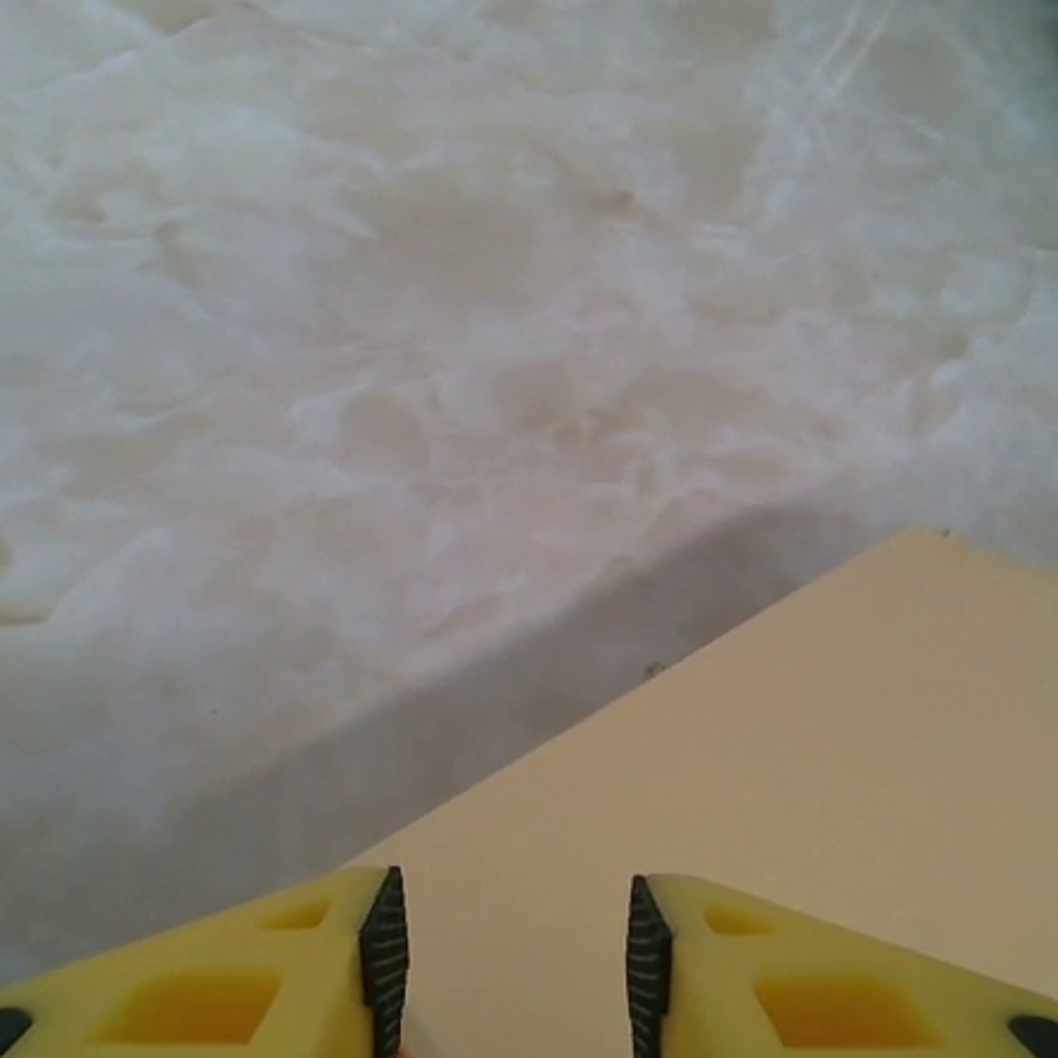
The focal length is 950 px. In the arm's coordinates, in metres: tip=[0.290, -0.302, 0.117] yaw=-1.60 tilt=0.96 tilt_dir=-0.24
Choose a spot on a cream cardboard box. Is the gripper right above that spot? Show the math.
Cream cardboard box: at (977, 759)
Going straight down, the gripper lands at: (410, 967)
Offset right in the picture ≈ 0.096 m
Offset up in the picture ≈ 0.035 m
Picture right, in the arm's axes = (cos(yaw), sin(yaw)) = (cos(-1.60), sin(-1.60)) = (-0.029, -1.000)
Picture up, in the arm's axes = (-sin(yaw), cos(yaw)) = (1.000, -0.029)
Move = offset right * picture right + offset up * picture up = 0.096 * (-0.029, -1.000) + 0.035 * (1.000, -0.029) = (0.032, -0.097) m
New position = tip + move = (0.290, -0.302) + (0.032, -0.097) = (0.322, -0.399) m
Distance to move = sqrt(0.032^2 + (-0.097)^2) = 0.102 m
Lined up (within 0.02 m)? 0.102 >= 0.02, so no
